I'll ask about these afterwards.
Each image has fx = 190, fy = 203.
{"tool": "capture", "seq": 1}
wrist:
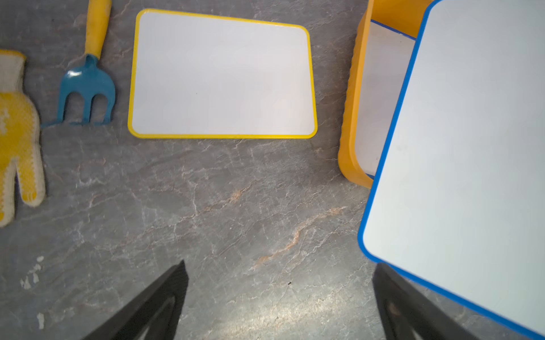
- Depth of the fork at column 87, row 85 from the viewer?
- The z-distance from the camera to the fork at column 87, row 85 is 281mm.
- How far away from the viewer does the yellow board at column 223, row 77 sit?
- The depth of the yellow board at column 223, row 77 is 326mm.
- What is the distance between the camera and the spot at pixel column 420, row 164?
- The spot at pixel column 420, row 164 appears at a camera distance of 187mm.
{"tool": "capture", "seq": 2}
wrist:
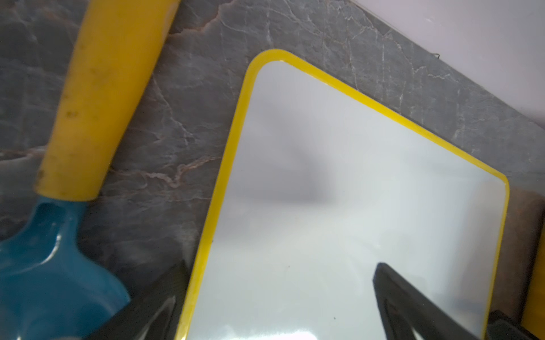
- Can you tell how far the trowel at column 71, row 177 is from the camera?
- The depth of the trowel at column 71, row 177 is 70mm.
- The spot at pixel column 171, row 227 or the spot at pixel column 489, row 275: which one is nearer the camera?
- The nearer to the camera, of the spot at pixel column 171, row 227 and the spot at pixel column 489, row 275, is the spot at pixel column 171, row 227.
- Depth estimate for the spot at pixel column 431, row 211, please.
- From the viewpoint of this photo, the spot at pixel column 431, row 211 is 161mm away.
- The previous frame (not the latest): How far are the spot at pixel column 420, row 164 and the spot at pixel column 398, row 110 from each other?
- From the spot at pixel column 420, row 164 to the spot at pixel column 398, row 110 it is 54mm.
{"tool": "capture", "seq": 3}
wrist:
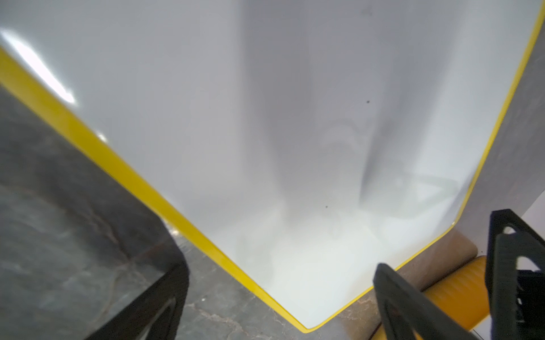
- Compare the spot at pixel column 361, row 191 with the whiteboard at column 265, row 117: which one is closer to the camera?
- Checking the spot at pixel column 361, row 191 against the whiteboard at column 265, row 117, the one with less depth is the whiteboard at column 265, row 117.
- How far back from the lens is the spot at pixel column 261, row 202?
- The range from the camera to the spot at pixel column 261, row 202 is 94mm.
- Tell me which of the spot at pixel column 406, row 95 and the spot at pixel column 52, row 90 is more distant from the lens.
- Of the pair the spot at pixel column 406, row 95 and the spot at pixel column 52, row 90, the one farther out is the spot at pixel column 406, row 95.
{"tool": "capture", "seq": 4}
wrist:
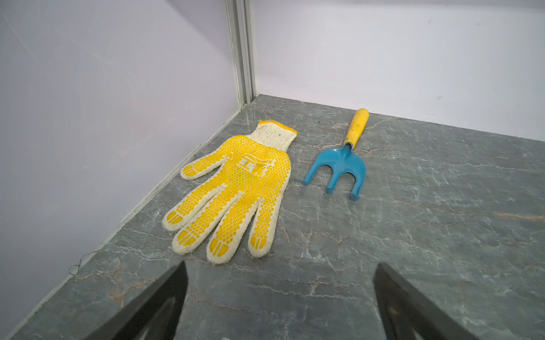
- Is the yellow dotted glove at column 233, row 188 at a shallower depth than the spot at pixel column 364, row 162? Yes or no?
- yes
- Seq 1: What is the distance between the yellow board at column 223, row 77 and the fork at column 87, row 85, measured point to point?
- The actual distance between the yellow board at column 223, row 77 and the fork at column 87, row 85 is close to 198mm.
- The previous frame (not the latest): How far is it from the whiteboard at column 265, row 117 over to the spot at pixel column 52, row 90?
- The whiteboard at column 265, row 117 and the spot at pixel column 52, row 90 are 58mm apart.
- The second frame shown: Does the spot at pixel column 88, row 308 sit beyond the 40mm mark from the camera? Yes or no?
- yes
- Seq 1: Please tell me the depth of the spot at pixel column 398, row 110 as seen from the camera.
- The spot at pixel column 398, row 110 is at a depth of 193mm.
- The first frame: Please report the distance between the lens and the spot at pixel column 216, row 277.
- The camera depth at the spot at pixel column 216, row 277 is 276mm.
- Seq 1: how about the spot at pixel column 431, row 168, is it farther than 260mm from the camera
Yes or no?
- no
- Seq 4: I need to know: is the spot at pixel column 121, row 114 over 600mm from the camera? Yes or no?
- no
